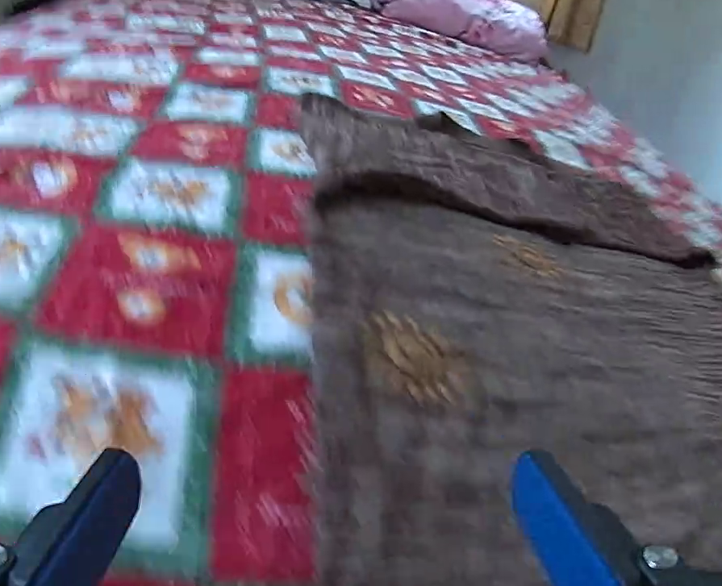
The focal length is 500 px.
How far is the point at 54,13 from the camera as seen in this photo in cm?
70.9

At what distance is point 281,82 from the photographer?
0.515m

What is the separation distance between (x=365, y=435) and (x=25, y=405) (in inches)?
5.38

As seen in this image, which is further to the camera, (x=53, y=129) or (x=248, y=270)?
(x=53, y=129)

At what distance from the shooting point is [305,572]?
14.4 centimetres

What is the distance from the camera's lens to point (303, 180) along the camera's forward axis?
0.355m

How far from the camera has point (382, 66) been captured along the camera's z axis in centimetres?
75.5

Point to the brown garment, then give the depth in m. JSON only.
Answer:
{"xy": [539, 349], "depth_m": 0.265}

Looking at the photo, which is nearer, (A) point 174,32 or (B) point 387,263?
(B) point 387,263

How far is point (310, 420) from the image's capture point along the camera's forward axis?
0.192 meters

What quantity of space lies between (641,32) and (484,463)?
242.8 cm

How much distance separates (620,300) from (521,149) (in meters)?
0.265

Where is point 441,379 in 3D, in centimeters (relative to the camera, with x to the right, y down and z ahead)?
(3.8, 4.0, 22.6)

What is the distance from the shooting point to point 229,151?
368mm

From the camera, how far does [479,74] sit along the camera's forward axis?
0.916 meters

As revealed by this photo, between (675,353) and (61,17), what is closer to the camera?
(675,353)

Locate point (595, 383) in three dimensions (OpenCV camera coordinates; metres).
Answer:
(0.136, 0.050, 0.257)

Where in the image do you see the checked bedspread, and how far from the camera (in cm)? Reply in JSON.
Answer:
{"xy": [31, 220], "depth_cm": 23.7}

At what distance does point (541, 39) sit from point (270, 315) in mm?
1549
